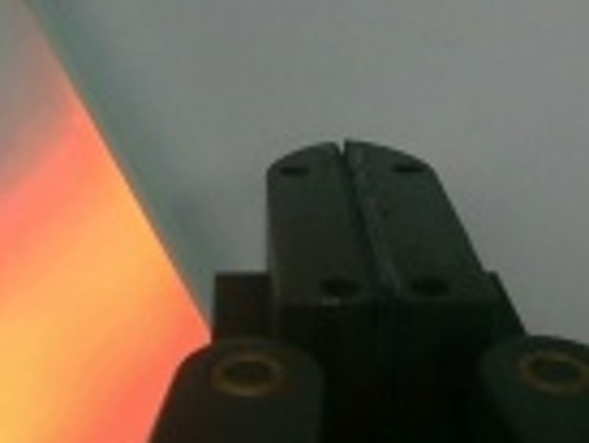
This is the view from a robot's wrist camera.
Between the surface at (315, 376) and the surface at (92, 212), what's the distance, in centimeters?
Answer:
Straight line: 3.6 cm.
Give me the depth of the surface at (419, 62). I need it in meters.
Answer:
The surface at (419, 62) sits about 0.125 m away.
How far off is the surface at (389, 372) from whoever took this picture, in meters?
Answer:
I'd say 0.077 m.
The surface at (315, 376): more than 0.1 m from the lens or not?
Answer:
No
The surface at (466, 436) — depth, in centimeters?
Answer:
I'd say 7.8 cm.
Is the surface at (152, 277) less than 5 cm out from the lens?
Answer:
No
